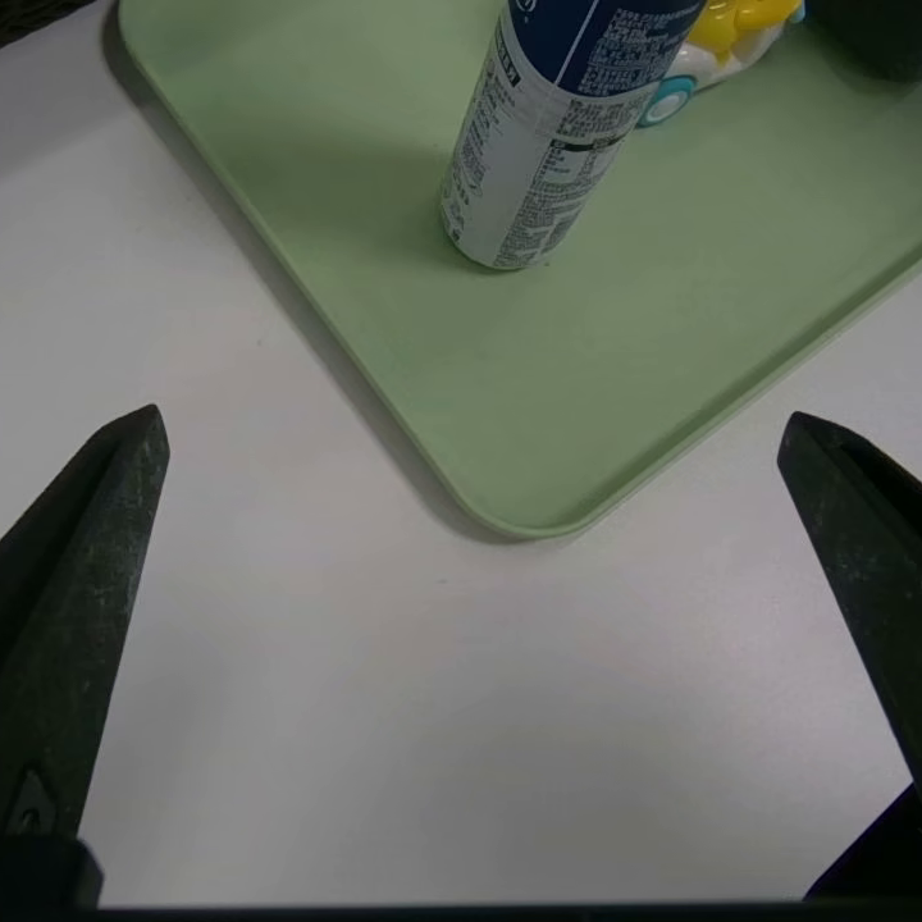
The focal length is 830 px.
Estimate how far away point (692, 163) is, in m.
0.340
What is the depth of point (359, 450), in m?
0.288
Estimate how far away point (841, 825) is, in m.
0.279
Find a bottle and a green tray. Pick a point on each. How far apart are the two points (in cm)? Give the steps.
Bottle: at (580, 55), depth ≈ 20.6 cm
Green tray: at (557, 373), depth ≈ 30.6 cm
Gap across the image ≈ 6.9 cm
Depth gap = 30.6 - 20.6 = 10.0 cm
Total distance = √(gap across the image² + depth gap²) = √(6.9² + 10.0²) = 12.1 cm
